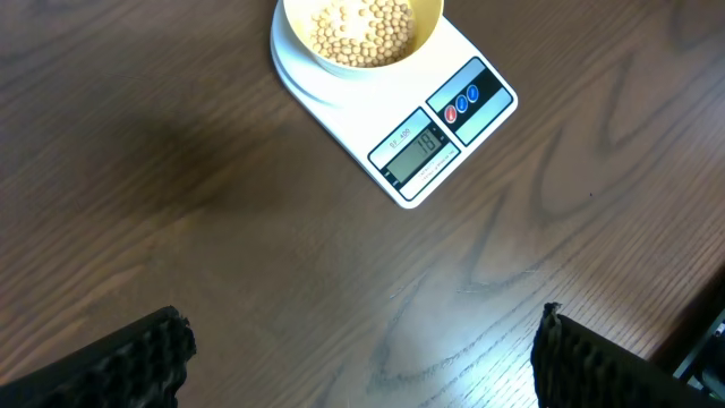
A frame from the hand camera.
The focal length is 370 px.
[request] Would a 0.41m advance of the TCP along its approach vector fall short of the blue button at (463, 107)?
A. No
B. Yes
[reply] A. No
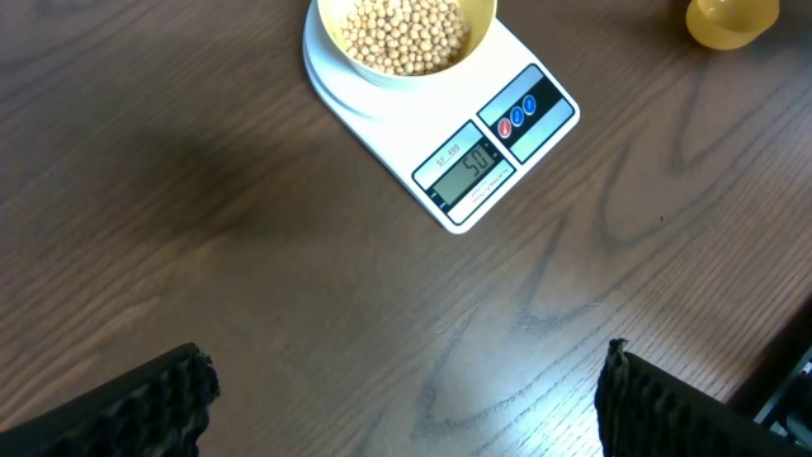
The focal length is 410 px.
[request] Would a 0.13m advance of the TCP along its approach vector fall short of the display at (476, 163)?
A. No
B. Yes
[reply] B. Yes
